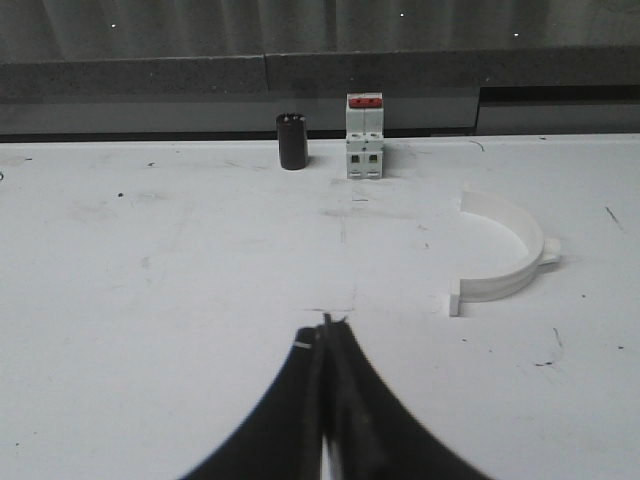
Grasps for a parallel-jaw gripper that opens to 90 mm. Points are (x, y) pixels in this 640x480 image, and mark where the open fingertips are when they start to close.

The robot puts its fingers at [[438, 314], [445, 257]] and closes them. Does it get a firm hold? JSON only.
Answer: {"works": false, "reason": "slips"}

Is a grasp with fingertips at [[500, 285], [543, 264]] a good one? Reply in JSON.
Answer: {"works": false, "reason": "too_narrow"}

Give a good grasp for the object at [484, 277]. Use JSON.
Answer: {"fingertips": [[509, 255], [575, 264]]}

